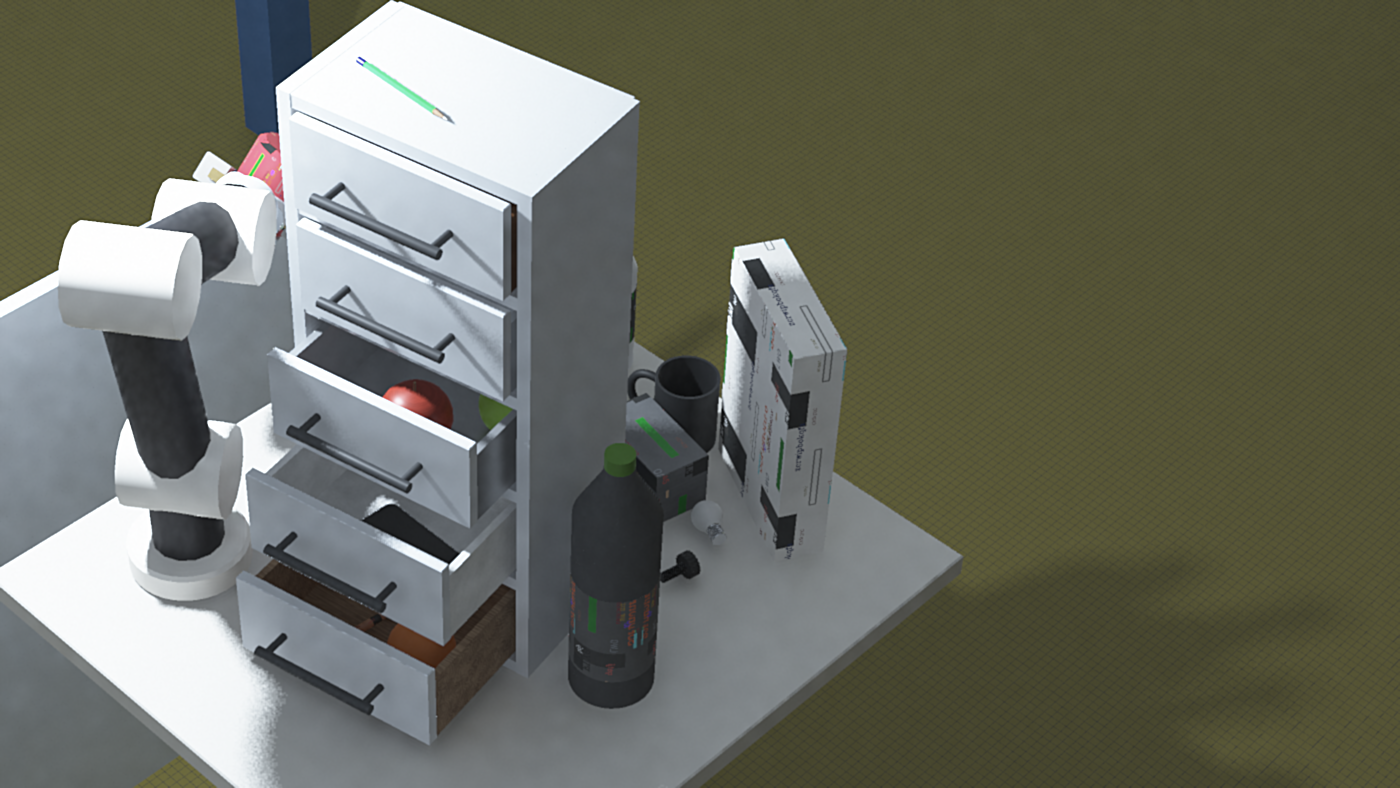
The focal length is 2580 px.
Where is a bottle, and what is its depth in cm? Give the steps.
Pixel: (614, 584)
Opposite edges: (570, 573), (659, 578)
Span in pixels = √((659 − 570)² + (578 − 573)²) = 89 px
True span ≈ 8.6 cm
Distance = focal length × true span ÷ span in pixels = 2580 × 8.6 ÷ 89 = 249.3 cm
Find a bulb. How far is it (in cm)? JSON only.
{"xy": [709, 520], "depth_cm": 276.1}
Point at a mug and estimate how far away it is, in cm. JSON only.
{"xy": [686, 395], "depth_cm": 289.7}
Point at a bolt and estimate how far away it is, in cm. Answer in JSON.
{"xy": [682, 567], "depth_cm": 271.9}
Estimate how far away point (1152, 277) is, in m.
4.353
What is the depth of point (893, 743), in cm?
356.4
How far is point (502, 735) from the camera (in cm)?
256.1
